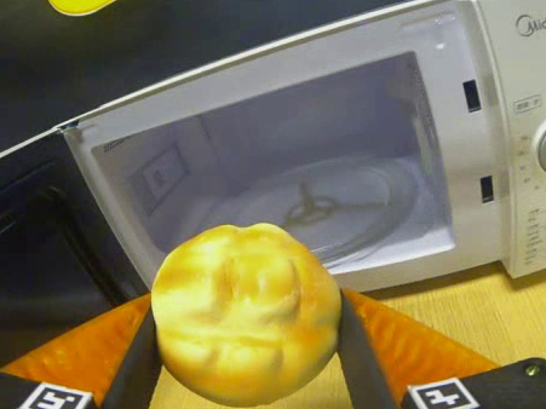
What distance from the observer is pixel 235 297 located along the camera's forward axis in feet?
0.403

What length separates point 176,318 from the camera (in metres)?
0.122

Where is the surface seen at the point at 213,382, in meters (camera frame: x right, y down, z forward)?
(-0.017, 0.065, 0.113)

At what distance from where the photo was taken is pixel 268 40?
0.530 metres

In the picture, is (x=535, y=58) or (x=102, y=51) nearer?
(x=535, y=58)

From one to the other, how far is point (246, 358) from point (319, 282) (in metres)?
0.039

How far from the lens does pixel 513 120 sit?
0.631 ft

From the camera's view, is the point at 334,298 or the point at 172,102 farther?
the point at 172,102

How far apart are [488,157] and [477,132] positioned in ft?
0.069

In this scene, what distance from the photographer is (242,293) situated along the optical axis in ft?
0.404

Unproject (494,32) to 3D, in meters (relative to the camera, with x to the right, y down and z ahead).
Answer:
(0.120, -0.098, 0.167)

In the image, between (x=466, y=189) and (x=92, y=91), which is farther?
(x=92, y=91)

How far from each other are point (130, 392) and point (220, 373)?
3.1 centimetres

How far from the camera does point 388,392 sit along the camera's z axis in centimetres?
8.4

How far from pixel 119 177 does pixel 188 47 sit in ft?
1.161

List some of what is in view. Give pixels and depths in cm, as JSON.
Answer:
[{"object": "bun", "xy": [245, 314], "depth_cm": 12.0}, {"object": "open microwave", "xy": [506, 116], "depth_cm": 19.2}]

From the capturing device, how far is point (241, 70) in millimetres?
215

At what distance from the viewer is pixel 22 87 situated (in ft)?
2.156
